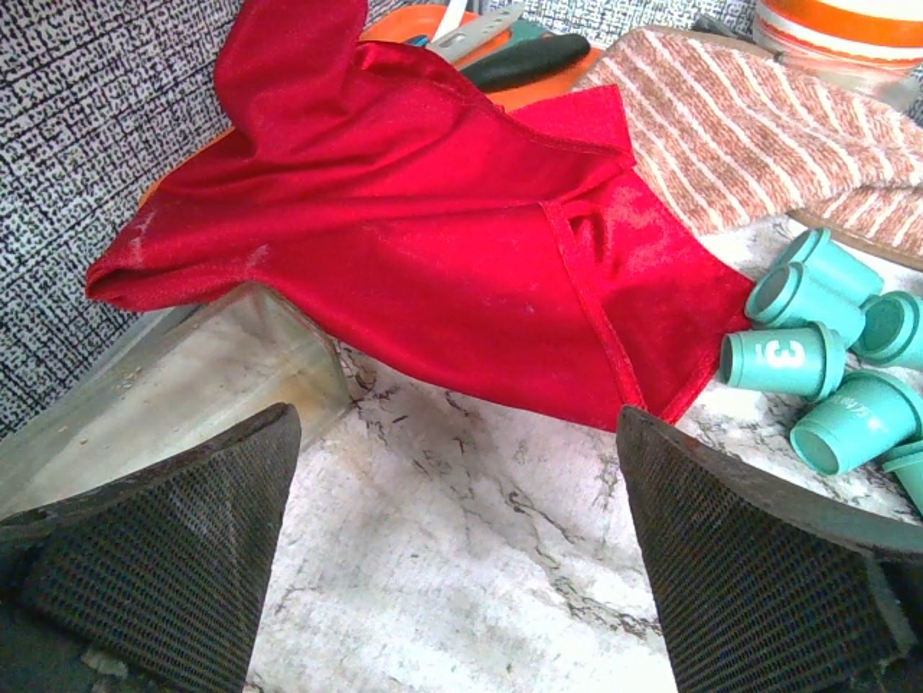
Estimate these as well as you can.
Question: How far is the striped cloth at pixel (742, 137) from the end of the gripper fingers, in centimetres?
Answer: The fingertips are 25.6 centimetres from the striped cloth at pixel (742, 137).

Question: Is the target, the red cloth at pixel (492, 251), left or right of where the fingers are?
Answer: It's right for the red cloth at pixel (492, 251).

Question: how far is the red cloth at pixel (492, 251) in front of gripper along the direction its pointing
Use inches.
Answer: Around 3.8 inches forward.

